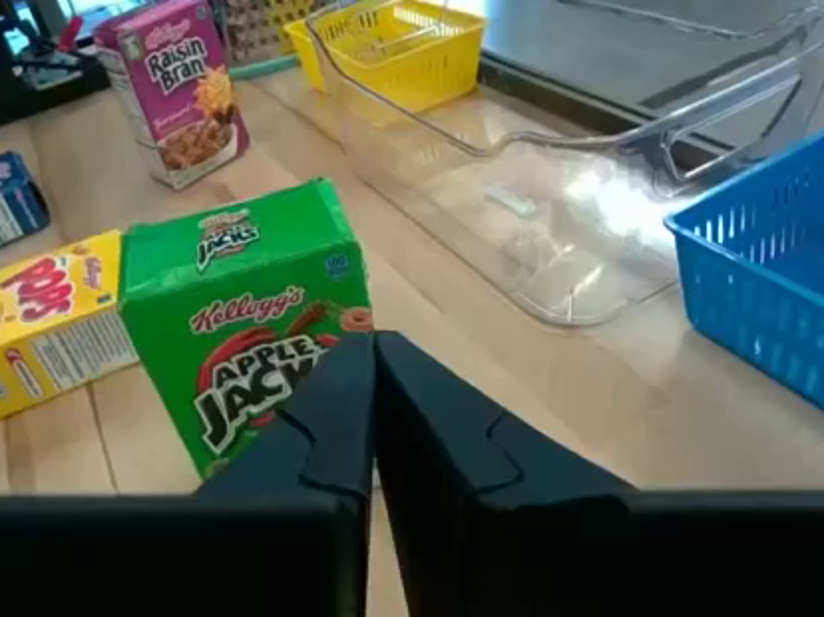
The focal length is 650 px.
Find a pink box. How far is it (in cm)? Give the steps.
Location: (158, 46)
Opposite edges: (143, 7), (212, 170)
Apparent span = sqrt((212 - 143)**2 + (170 - 7)**2) = 177 px
Actual span ~ 12.6 cm
Depth = focal length * actual span / apparent span = 650 * 12.6 / 177 = 46.3 cm
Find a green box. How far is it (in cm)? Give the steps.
Location: (241, 277)
Opposite edges: (144, 362), (363, 266)
Apparent span = sqrt((363 - 144)**2 + (362 - 266)**2) = 239 px
Actual span ~ 7.3 cm
Depth = focal length * actual span / apparent span = 650 * 7.3 / 239 = 19.9 cm
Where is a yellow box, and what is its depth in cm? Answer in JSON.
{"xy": [12, 337], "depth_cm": 31.7}
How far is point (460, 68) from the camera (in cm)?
51.6
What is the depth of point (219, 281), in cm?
19.0
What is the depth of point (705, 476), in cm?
23.8
